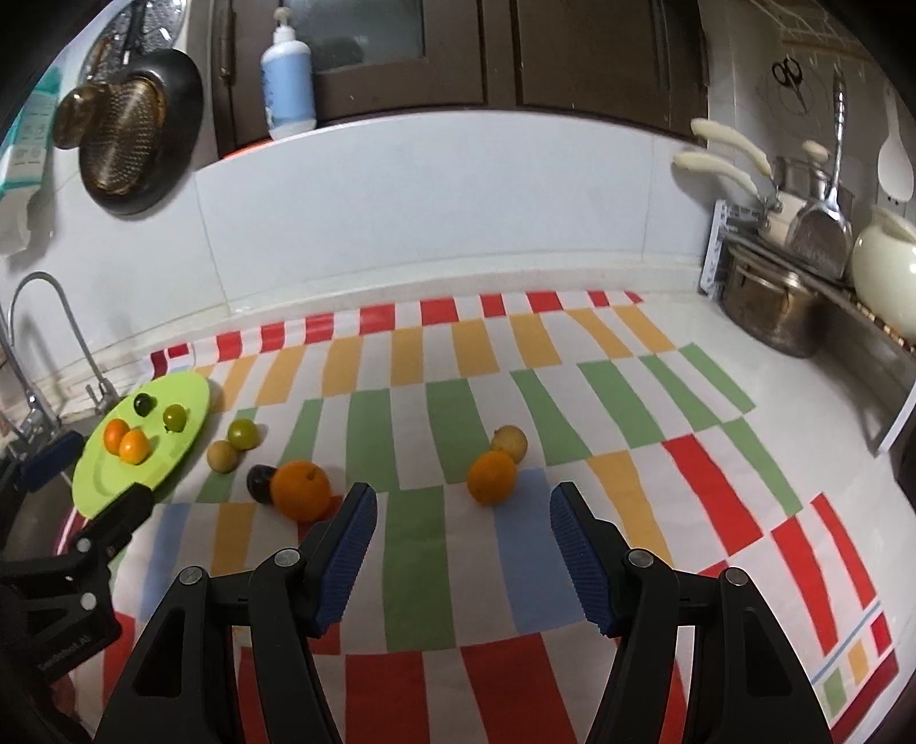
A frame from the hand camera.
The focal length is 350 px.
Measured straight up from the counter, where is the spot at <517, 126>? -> 22.5 cm
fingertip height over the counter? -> 8.4 cm
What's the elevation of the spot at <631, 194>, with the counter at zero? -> 14.6 cm
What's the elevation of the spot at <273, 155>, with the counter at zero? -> 22.8 cm
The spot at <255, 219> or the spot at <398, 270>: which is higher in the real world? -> The spot at <255, 219>
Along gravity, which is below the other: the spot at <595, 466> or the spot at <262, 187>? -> The spot at <595, 466>
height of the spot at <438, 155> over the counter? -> 19.1 cm
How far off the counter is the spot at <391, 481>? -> 0.0 cm
